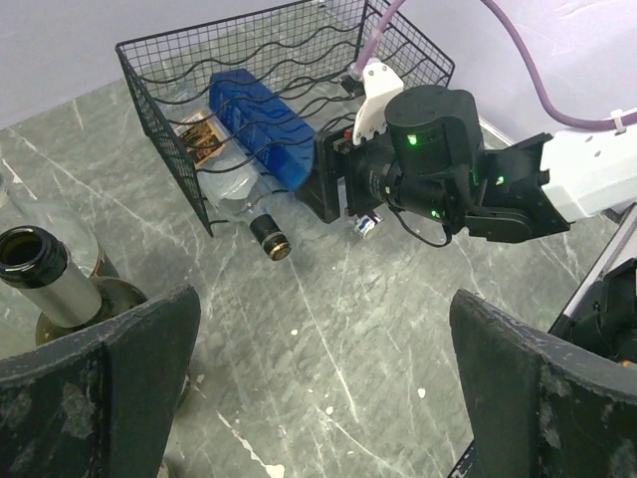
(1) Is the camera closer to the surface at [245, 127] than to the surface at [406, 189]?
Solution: No.
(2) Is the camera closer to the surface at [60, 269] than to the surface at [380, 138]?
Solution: Yes.
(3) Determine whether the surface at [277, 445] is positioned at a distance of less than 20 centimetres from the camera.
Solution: No.
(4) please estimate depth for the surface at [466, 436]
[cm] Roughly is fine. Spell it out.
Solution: Forty-six centimetres.
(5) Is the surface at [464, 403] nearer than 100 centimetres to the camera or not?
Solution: Yes.
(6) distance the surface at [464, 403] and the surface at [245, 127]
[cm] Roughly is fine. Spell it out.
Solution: Forty-three centimetres.
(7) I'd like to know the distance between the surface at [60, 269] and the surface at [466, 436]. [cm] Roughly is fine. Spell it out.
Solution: Forty-three centimetres.
